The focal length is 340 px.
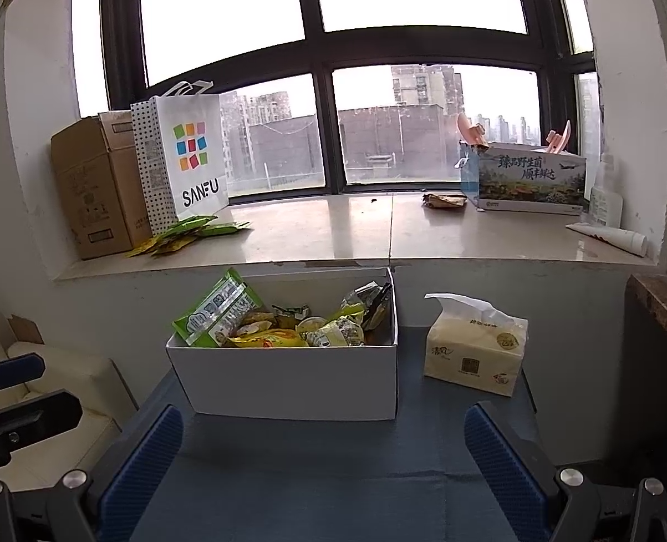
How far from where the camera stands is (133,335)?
0.730m

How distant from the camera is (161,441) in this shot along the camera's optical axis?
0.085 metres

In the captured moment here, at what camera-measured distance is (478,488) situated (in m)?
0.285

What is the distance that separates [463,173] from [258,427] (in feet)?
2.769

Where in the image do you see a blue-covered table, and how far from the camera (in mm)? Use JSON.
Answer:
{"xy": [326, 523], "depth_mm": 274}

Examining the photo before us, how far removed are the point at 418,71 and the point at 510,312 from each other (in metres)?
0.775

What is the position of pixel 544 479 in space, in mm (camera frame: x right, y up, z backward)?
(54, -50, -61)

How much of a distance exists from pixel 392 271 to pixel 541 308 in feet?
0.915

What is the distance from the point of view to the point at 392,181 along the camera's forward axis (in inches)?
41.86

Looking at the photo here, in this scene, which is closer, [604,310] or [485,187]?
[604,310]

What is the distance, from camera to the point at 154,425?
3.35 inches

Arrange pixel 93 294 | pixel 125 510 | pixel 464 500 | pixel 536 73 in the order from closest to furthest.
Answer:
pixel 125 510
pixel 464 500
pixel 93 294
pixel 536 73

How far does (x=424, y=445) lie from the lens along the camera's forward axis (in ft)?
1.159

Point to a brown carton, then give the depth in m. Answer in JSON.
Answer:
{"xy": [96, 190], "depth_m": 0.737}

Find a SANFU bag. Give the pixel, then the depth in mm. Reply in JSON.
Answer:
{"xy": [184, 157], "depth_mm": 886}

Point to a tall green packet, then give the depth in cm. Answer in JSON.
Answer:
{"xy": [215, 312], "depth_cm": 46.7}

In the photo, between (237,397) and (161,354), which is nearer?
(237,397)

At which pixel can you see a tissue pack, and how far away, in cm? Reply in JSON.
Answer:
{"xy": [475, 348], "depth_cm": 40.1}

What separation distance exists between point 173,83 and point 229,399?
1.137m

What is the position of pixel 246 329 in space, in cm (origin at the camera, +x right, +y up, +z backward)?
(-13.2, -8.7, -49.9)

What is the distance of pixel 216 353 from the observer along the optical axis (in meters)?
0.380

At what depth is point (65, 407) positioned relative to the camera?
0.109 meters

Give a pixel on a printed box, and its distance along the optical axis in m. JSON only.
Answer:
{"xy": [528, 176], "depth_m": 0.710}
